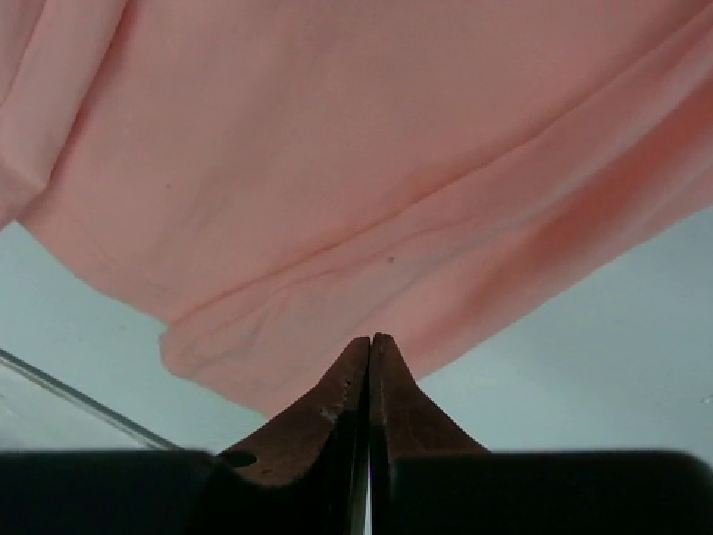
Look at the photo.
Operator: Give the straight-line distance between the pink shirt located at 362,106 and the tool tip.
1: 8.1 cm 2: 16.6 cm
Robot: 1
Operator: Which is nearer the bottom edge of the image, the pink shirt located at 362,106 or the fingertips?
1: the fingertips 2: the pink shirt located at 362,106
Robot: 1
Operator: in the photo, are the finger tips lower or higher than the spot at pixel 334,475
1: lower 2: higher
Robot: 2
